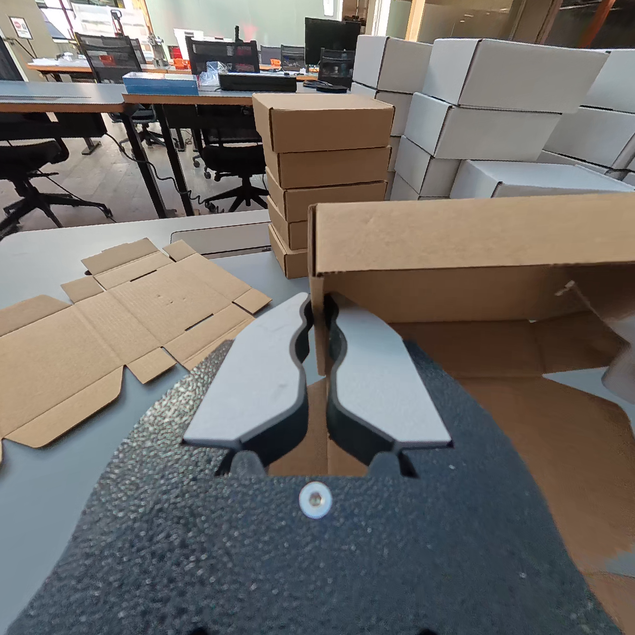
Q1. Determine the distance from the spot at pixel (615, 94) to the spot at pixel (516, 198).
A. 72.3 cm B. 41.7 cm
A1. B

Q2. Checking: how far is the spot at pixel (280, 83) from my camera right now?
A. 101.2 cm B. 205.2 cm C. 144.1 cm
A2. C

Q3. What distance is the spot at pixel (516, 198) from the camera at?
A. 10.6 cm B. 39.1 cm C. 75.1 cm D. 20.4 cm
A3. A

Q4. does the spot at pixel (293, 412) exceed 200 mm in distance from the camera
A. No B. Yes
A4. A

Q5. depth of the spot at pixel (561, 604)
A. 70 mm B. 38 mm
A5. B

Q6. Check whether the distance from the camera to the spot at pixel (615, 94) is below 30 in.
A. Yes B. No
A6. A

